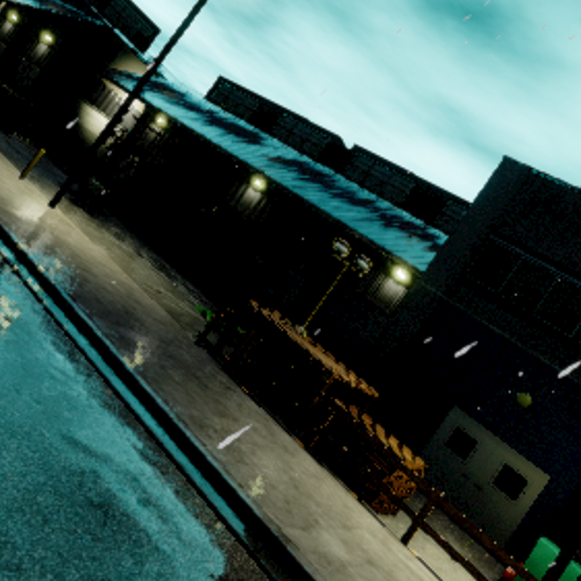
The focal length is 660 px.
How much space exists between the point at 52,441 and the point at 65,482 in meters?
0.72

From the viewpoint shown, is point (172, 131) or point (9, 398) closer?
point (9, 398)

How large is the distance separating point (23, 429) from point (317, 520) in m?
5.36

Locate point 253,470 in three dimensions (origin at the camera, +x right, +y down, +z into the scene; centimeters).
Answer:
(-67, 272, 1111)

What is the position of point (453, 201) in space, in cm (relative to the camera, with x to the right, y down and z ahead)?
(797, -471, 3398)

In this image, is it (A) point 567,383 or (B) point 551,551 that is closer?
(B) point 551,551

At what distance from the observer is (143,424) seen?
10133 mm

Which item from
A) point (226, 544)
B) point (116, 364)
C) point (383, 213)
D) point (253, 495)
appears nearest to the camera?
point (226, 544)

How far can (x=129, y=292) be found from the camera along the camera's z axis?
16640 millimetres

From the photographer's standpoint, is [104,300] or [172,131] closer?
[104,300]

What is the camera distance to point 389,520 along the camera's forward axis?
15.3m

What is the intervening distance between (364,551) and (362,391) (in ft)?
21.9

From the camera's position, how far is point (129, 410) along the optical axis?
10309 mm

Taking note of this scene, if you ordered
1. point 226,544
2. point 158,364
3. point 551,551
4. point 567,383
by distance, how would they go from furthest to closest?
point 567,383
point 551,551
point 158,364
point 226,544

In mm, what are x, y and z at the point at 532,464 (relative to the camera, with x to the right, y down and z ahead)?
(6440, 4483, 20229)

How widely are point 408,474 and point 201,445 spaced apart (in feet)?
16.8

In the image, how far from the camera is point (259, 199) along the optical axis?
1387 inches

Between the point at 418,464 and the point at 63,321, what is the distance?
817cm

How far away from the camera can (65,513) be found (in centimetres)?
670

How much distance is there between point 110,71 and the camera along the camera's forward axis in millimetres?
35977

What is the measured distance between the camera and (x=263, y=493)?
10509mm

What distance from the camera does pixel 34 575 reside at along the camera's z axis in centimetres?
562

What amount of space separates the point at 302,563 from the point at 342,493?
15.6 ft
